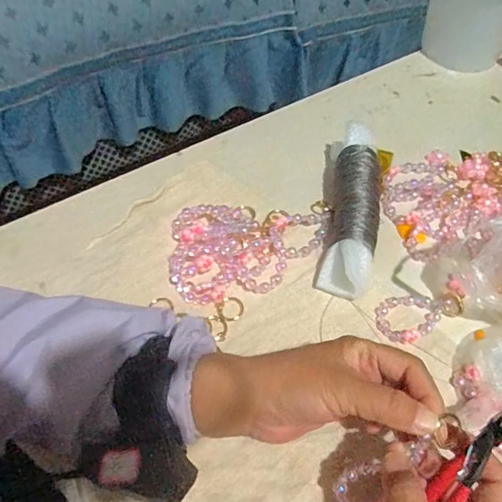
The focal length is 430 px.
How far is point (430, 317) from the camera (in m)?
0.378
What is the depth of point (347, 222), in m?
0.390
